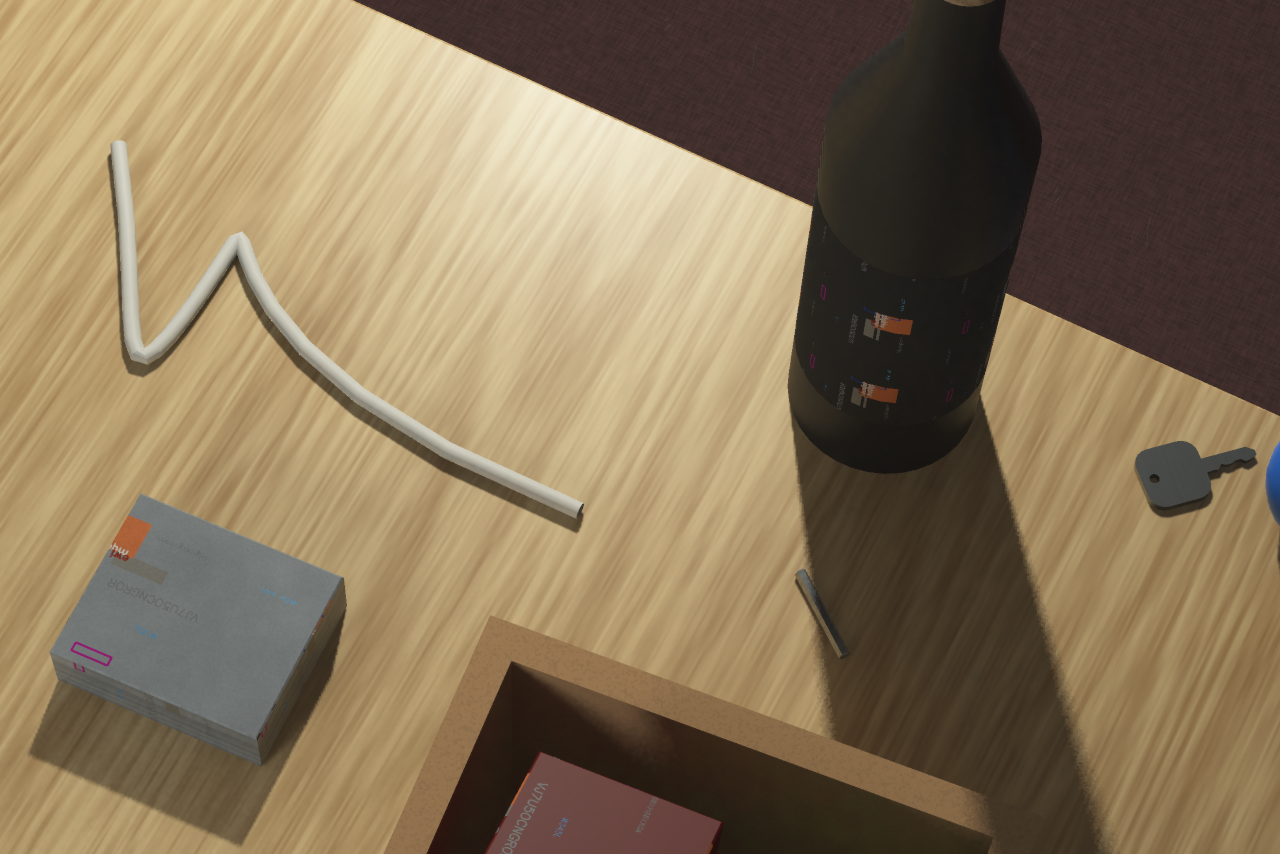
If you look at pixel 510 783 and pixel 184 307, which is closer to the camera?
pixel 510 783

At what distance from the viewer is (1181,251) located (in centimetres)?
243.8

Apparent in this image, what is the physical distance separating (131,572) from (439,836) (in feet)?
0.656

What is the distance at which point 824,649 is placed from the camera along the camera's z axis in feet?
4.202

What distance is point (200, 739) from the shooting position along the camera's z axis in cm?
125.3

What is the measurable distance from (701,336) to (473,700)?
0.258 meters

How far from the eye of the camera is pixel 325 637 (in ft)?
4.161

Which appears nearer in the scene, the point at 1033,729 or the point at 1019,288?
the point at 1033,729

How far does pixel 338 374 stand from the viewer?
132.3 centimetres

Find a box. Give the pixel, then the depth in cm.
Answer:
(200, 629), 124.7 cm

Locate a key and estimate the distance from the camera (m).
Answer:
(1181, 472), 1.318 m

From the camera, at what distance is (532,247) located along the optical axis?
1.361 meters

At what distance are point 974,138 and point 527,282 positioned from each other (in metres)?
0.274

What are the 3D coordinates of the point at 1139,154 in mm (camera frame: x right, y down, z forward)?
(369, -201, 2476)

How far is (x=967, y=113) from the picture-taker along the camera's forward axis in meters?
1.125

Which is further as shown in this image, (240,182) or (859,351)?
(240,182)

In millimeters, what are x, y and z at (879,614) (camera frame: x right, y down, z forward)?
(92, 72, 1289)

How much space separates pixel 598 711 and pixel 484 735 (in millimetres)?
41

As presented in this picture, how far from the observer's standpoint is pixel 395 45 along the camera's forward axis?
1.405m
